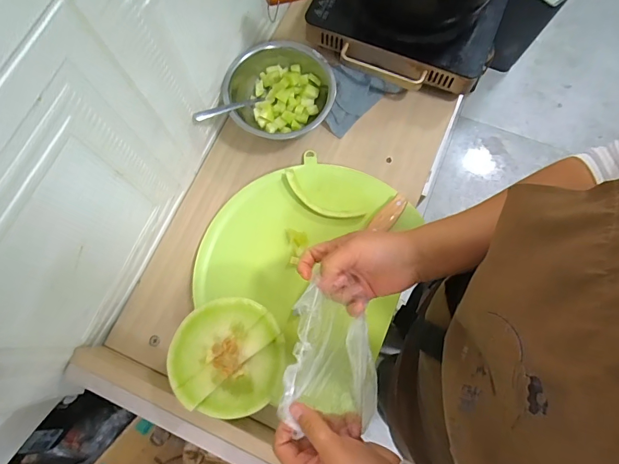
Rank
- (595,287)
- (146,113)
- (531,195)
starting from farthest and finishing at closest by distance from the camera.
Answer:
(146,113) > (531,195) > (595,287)

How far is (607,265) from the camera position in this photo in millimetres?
211

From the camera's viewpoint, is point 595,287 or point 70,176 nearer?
point 595,287

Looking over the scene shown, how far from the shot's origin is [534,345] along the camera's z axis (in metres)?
0.221

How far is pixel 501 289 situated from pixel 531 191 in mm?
76

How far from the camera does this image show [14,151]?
30.4 cm

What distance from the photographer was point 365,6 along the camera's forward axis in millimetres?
575

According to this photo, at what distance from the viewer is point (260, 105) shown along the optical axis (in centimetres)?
60.8

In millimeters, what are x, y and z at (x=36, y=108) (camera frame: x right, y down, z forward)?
(-220, -100, 309)

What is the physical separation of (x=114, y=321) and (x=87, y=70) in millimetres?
342

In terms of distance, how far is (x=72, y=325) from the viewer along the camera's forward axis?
1.507 feet

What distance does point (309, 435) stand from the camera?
0.353m

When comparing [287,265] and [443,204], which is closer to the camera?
[287,265]

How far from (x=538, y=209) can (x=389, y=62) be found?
1.382 feet

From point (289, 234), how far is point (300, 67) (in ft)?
0.913

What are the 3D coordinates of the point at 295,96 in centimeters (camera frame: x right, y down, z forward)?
(-2.2, -21.9, 61.9)

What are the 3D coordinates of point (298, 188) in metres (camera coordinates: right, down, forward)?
(-0.017, -0.065, 0.574)

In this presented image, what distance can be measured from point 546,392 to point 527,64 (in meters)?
1.730

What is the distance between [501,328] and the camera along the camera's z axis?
0.245 meters

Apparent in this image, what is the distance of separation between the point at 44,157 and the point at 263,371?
0.315 m

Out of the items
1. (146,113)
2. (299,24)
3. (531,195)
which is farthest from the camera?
(299,24)

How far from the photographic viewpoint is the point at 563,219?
0.245m
